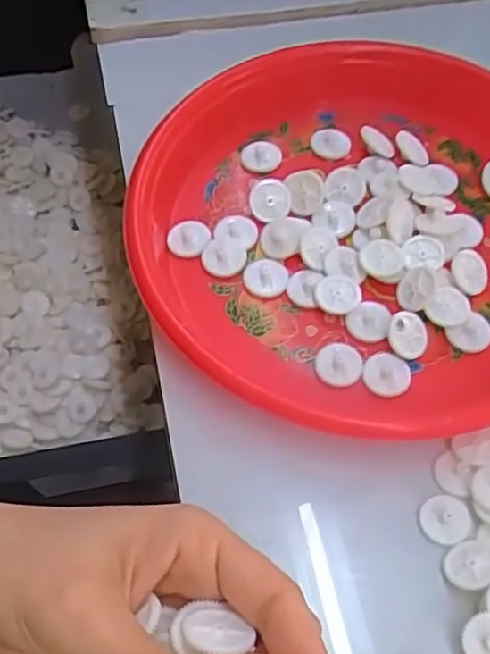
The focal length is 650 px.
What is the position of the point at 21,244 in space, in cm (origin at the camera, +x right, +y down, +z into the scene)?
(-19.0, -6.9, 57.1)

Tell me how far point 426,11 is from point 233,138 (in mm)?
177

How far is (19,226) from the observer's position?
589 millimetres

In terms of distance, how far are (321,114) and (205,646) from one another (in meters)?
0.299

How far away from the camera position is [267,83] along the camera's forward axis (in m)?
0.373

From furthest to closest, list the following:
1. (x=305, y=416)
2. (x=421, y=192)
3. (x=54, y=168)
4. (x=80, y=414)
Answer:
1. (x=54, y=168)
2. (x=80, y=414)
3. (x=421, y=192)
4. (x=305, y=416)

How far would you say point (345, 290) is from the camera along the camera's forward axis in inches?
12.46

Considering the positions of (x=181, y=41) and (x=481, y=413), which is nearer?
(x=481, y=413)

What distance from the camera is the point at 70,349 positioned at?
0.502 meters

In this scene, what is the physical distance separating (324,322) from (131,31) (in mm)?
247

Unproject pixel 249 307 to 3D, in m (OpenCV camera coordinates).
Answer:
(0.002, -0.009, 0.319)

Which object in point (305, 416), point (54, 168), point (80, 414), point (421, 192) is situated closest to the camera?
point (305, 416)

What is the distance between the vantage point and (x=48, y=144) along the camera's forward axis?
2.148 ft

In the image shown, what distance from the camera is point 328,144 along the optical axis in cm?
37.4

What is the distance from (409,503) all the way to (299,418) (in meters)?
0.061

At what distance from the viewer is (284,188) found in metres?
0.346

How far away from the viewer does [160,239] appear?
33.6 centimetres

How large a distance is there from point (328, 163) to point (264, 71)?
2.52 inches

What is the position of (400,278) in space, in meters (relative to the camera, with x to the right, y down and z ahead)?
(0.077, -0.024, 0.322)

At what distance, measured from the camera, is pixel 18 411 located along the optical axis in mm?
487

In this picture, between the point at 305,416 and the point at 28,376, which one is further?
the point at 28,376

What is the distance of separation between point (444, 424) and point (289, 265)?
0.379 ft

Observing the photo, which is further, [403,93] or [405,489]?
[403,93]
